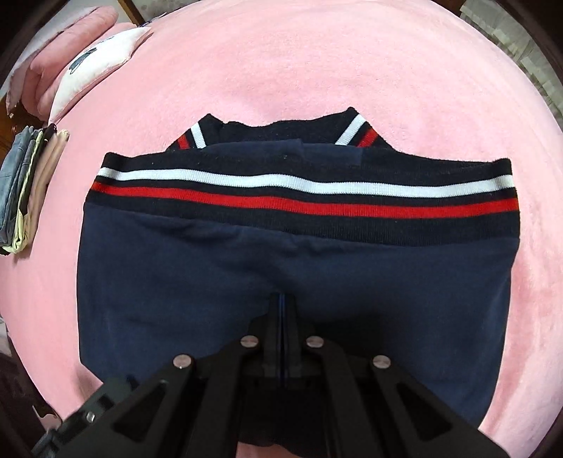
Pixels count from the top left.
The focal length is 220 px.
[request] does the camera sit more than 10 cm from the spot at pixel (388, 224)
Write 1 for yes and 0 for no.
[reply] 1
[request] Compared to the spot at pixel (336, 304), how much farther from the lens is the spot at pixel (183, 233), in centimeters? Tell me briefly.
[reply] 2.4 cm farther.
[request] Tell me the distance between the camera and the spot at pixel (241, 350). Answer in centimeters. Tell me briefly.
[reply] Estimated at 7.9 cm.
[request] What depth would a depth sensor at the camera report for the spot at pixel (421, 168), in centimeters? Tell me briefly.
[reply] 14.0 cm, roughly.
